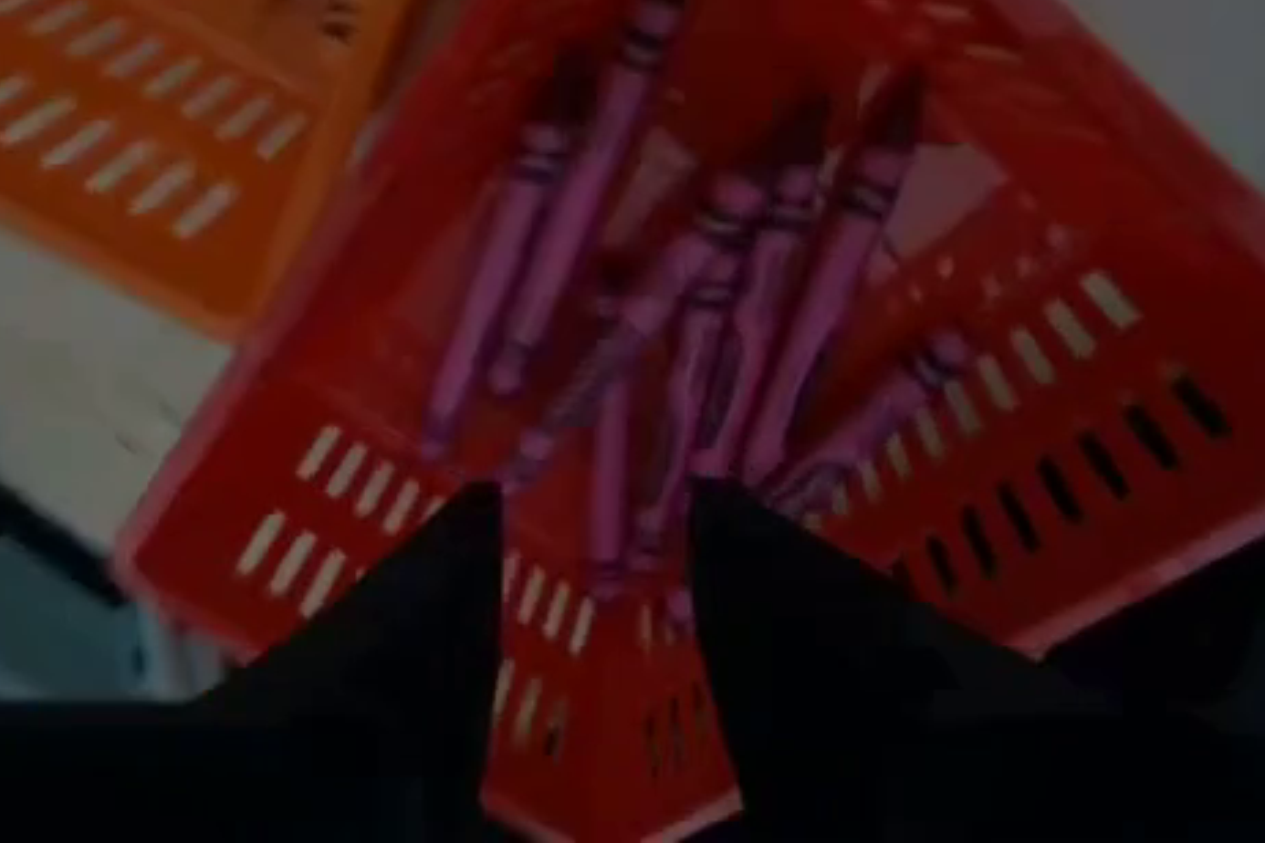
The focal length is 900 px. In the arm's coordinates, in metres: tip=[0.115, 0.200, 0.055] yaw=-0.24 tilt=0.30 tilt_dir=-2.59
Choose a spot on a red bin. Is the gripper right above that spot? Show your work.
Red bin: pixel (1167, 379)
Where the gripper would land: (651, 262)
Error right in the picture ≈ 0.077 m
Error up in the picture ≈ 0.002 m
Picture right, in the arm's axes = (cos(yaw), sin(yaw)) = (cos(-0.24), sin(-0.24)) = (0.971, -0.238)
Picture up, in the arm's axes = (-sin(yaw), cos(yaw)) = (0.238, 0.971)
Move = error right × picture right + error up × picture up = 0.077 × (0.971, -0.238) + 0.002 × (0.238, 0.971) = (0.075, -0.016) m
Goal = tip + move = (0.115, 0.200) + (0.075, -0.016) = (0.190, 0.184) m
Distance to move = √(0.075² + (-0.016)²) = 0.077 m
Lined up (within 0.02 m)? 0.077 ≥ 0.02, so no
